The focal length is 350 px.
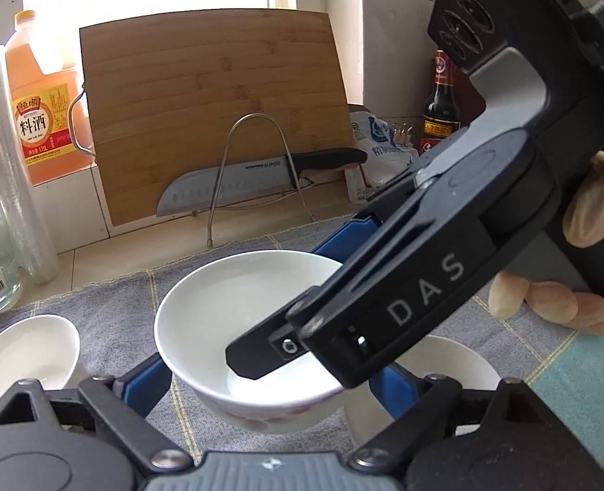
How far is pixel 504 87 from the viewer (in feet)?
0.343

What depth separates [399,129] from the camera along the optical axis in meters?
0.542

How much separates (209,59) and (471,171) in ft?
1.287

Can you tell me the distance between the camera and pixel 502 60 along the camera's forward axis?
91mm

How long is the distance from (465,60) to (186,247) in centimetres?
36.7

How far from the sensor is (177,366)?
0.411 ft

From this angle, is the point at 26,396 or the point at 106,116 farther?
the point at 106,116

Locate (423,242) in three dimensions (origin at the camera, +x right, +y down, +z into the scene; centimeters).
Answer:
(2.6, -0.1, 7.1)

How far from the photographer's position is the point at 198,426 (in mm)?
212

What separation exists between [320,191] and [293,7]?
1.119 ft

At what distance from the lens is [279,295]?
196 mm

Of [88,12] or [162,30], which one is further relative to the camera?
[88,12]

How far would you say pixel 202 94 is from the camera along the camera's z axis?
379 millimetres

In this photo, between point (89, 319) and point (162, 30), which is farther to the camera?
point (162, 30)

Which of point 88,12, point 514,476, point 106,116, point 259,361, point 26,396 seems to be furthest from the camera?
point 88,12

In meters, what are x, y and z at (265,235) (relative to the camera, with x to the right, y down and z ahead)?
(-0.045, -0.012, 0.431)

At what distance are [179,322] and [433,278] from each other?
0.126 m

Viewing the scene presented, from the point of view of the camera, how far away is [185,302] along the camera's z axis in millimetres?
167

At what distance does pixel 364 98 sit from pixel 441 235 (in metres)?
0.547

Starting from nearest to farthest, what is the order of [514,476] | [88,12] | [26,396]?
1. [514,476]
2. [26,396]
3. [88,12]

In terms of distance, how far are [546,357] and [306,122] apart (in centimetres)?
40.7

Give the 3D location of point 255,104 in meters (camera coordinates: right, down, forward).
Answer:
(-0.057, -0.181, 0.416)

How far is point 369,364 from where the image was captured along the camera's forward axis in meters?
0.076
